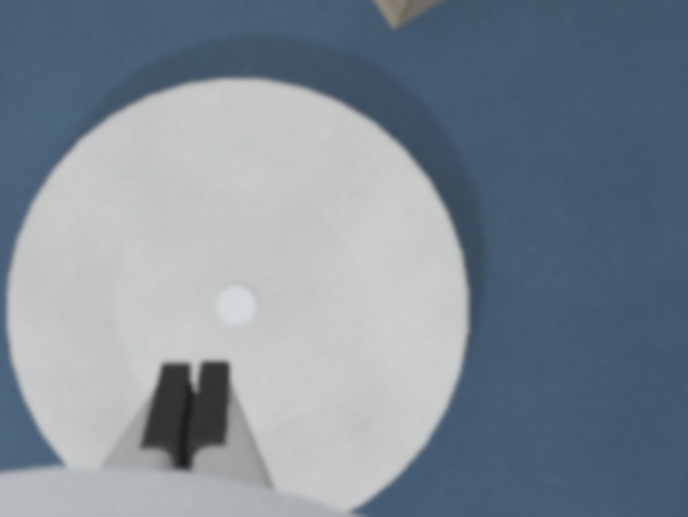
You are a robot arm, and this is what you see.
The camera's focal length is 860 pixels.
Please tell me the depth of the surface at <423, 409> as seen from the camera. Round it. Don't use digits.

fifteen inches

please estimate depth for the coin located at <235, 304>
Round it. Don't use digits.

sixteen inches

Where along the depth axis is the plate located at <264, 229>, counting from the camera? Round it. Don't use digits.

sixteen inches

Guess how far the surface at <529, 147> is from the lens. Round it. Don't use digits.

seventeen inches

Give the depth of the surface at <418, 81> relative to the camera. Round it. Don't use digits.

sixteen inches

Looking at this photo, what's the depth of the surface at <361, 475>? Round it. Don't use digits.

fifteen inches

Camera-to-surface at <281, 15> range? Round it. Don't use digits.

sixteen inches

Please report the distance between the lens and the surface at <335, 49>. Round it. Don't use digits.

sixteen inches

